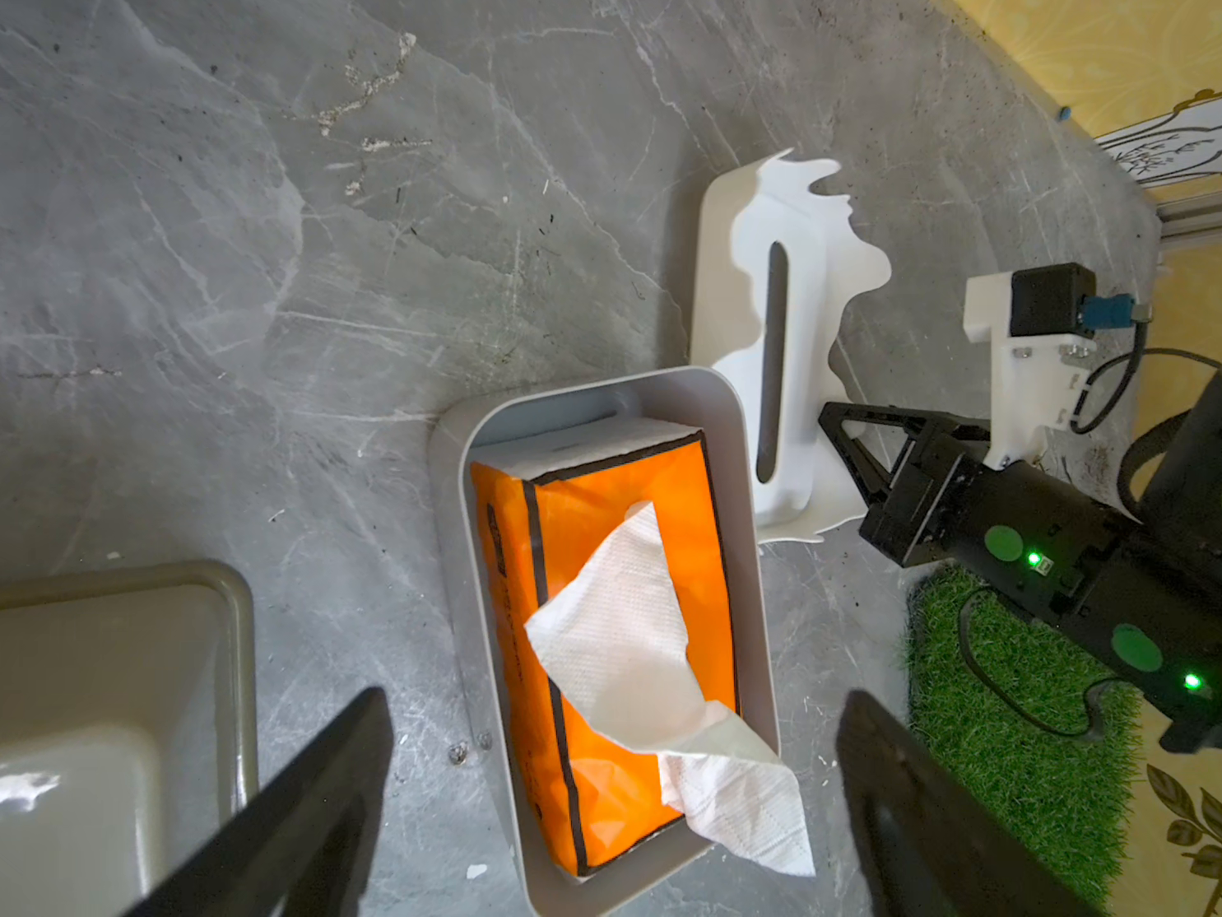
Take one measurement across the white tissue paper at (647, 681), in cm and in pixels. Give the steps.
Physical size ≈ 12.1 cm
Endpoints: (585, 564), (739, 855)
Size in pixels = √((739 - 585)² + (855 - 564)²) = 329 px
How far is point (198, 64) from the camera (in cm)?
21.8
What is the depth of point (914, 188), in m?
0.412
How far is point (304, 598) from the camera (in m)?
0.239
